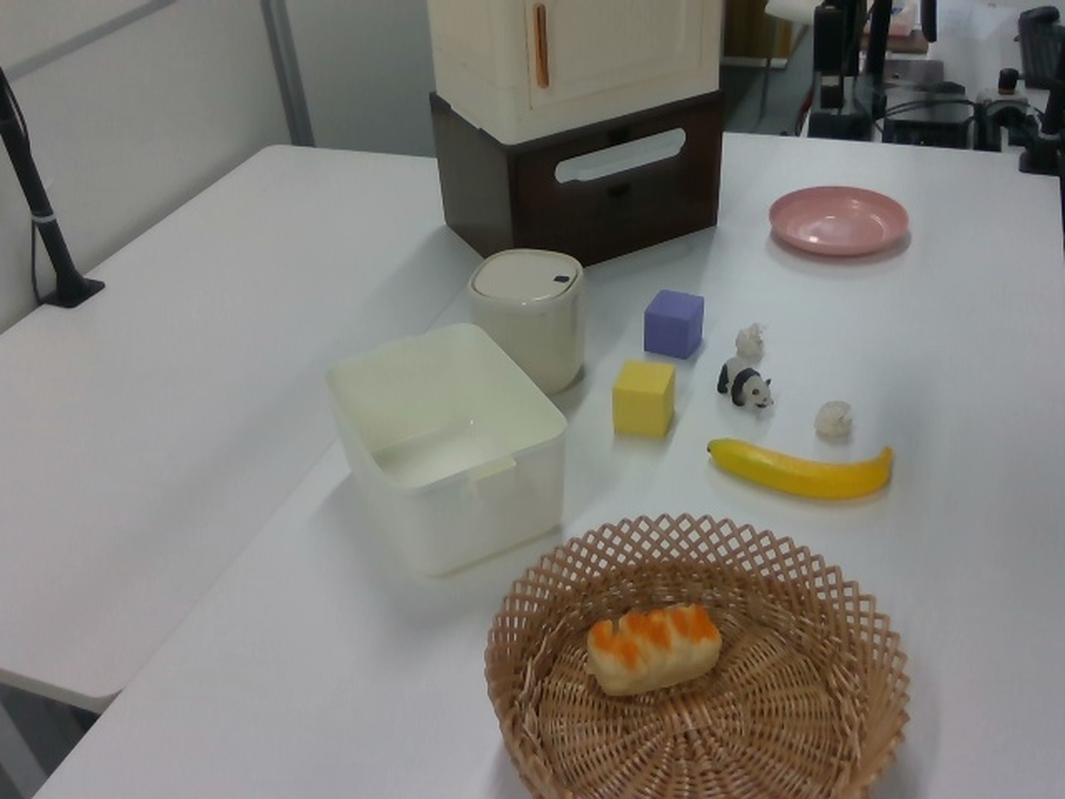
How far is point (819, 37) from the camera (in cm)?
95.9
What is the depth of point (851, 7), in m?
0.980
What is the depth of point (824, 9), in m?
0.948
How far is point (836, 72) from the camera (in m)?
0.976
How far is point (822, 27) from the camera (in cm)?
95.4
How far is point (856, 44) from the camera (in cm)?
105.9
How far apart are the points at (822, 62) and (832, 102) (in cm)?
4.8
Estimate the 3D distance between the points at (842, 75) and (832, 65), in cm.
3.1
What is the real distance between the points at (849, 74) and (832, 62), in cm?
12.6
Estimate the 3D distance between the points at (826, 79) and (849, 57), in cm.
10.1
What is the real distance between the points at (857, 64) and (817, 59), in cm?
12.7
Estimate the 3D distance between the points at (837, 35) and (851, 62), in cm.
13.2
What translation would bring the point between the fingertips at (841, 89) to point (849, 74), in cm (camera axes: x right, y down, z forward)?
1.8, -2.5, 3.0
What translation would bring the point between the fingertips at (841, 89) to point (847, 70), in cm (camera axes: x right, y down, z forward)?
1.6, -2.8, 2.9
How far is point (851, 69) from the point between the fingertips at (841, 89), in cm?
4.4
